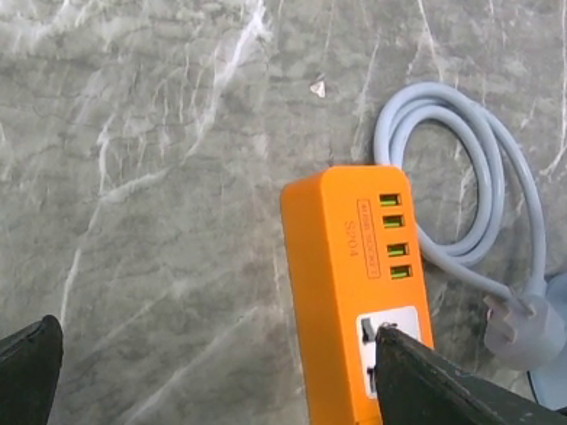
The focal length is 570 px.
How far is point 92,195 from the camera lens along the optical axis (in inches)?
8.21

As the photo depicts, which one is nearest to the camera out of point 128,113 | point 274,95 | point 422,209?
point 128,113

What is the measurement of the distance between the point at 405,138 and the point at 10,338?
0.215 m

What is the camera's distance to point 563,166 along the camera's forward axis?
0.384m

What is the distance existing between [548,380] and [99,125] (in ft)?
0.890

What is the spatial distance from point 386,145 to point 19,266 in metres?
0.172

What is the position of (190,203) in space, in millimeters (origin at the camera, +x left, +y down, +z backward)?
(38, -3, -230)

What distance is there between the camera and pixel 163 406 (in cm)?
20.7

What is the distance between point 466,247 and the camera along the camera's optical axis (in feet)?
1.014

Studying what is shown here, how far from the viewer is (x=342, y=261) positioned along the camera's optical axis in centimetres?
22.9

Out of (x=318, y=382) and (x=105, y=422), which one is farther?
(x=318, y=382)

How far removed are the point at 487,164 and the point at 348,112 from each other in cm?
9.5

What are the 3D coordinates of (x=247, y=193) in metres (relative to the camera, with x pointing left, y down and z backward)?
(0.016, -0.008, -0.246)

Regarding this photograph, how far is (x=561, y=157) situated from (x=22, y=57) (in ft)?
1.077

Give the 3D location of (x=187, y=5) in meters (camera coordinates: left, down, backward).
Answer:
(0.041, -0.088, -0.248)

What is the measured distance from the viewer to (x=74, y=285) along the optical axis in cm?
19.8

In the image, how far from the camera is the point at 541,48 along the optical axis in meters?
0.393

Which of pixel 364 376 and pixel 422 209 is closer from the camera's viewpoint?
pixel 364 376

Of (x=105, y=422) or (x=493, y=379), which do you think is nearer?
(x=105, y=422)

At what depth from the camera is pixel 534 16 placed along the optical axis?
39.5 cm

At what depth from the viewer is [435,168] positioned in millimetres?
316

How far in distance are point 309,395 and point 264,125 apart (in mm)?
120

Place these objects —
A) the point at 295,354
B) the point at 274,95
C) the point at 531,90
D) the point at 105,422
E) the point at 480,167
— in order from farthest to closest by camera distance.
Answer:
the point at 531,90 → the point at 480,167 → the point at 274,95 → the point at 295,354 → the point at 105,422
